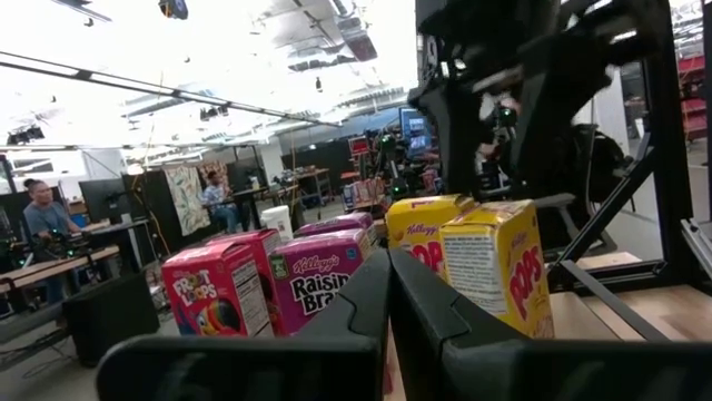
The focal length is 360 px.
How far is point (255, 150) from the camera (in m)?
5.169
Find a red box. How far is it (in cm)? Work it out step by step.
Location: (211, 277)
Edges: (171, 307), (259, 285)
Apparent span = sqrt((259 - 171)^2 + (307 - 285)^2) = 91 px
Actual span ≈ 8.3 cm
Depth = focal length * actual span / apparent span = 360 * 8.3 / 91 = 32.8 cm
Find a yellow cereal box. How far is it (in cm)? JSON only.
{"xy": [491, 241], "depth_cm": 23.6}
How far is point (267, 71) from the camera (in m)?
5.163
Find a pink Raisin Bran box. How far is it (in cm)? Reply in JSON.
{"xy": [315, 262], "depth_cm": 26.6}
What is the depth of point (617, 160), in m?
1.800
